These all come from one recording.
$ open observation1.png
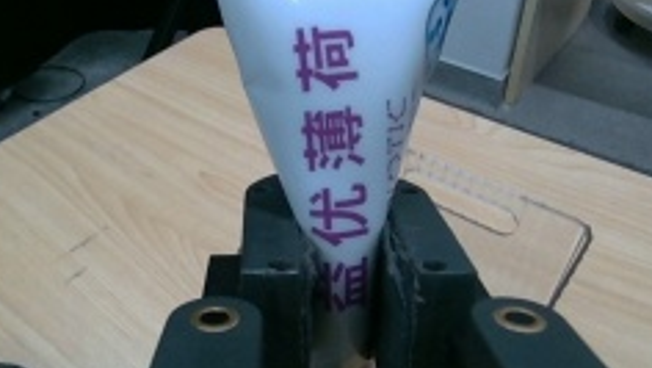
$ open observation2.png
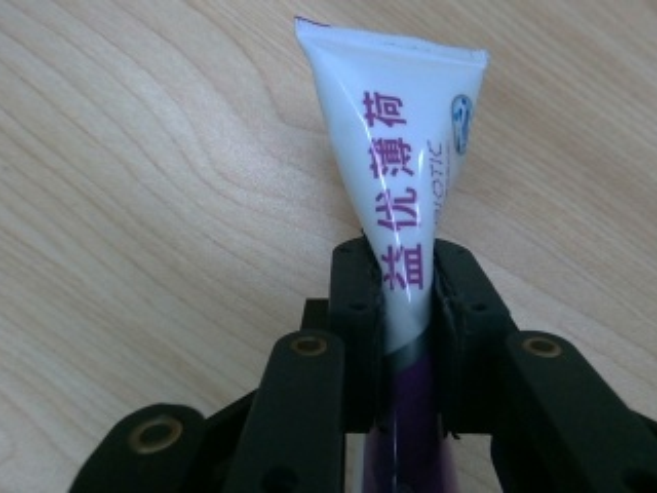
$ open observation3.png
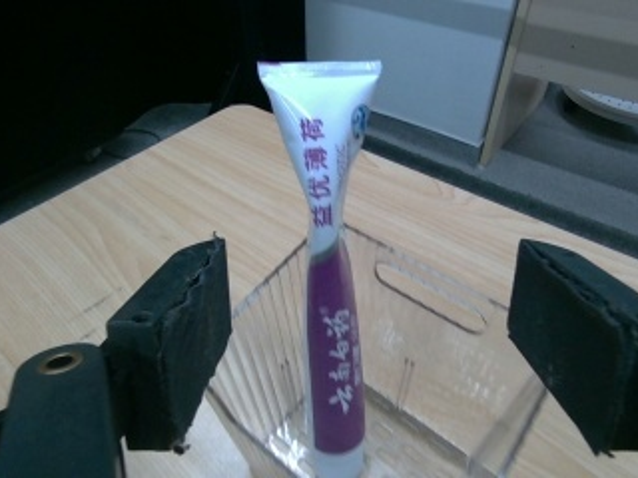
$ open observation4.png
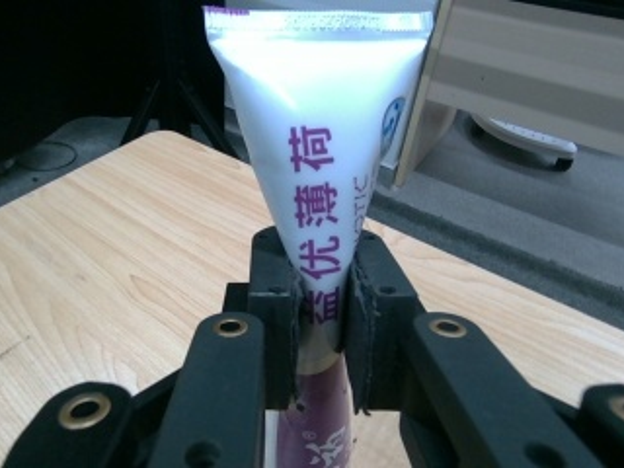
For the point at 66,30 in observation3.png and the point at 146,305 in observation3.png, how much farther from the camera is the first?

117 centimeters

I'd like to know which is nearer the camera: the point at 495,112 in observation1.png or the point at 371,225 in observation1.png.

the point at 371,225 in observation1.png

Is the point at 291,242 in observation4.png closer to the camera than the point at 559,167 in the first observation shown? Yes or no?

yes

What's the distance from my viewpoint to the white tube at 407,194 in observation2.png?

8 centimeters

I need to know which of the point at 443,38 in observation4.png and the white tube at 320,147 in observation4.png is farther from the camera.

the point at 443,38 in observation4.png

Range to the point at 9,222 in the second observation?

13 centimeters

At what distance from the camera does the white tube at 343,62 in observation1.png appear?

8 centimeters

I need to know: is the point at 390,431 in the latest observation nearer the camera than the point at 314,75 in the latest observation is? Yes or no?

no

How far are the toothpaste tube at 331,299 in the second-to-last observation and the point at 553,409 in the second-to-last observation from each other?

17 centimeters

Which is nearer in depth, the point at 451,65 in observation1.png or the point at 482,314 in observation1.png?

the point at 482,314 in observation1.png

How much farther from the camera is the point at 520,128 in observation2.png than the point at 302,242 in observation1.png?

5 centimeters

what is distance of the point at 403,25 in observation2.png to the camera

14 centimeters

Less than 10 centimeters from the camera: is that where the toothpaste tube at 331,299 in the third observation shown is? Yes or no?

no

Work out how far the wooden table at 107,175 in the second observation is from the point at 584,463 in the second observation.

14 centimeters

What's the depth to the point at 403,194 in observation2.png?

8 centimeters

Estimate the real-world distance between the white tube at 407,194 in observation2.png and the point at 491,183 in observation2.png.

6 centimeters

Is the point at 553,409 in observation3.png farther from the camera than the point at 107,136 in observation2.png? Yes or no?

yes

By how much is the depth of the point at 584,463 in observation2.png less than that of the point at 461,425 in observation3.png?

18 centimeters

